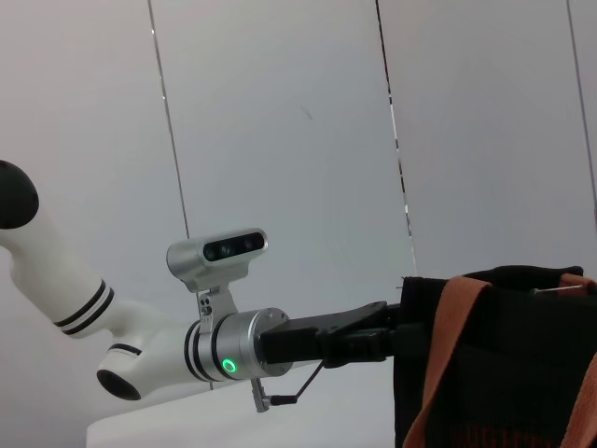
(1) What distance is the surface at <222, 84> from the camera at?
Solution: 92.4 cm
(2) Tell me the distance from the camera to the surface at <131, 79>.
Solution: 87.5 cm
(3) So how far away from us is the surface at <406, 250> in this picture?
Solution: 103.5 cm
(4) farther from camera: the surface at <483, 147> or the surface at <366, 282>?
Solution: The surface at <366, 282>
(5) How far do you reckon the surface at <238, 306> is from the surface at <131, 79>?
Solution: 39.3 cm
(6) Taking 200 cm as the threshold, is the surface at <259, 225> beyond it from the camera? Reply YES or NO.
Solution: NO
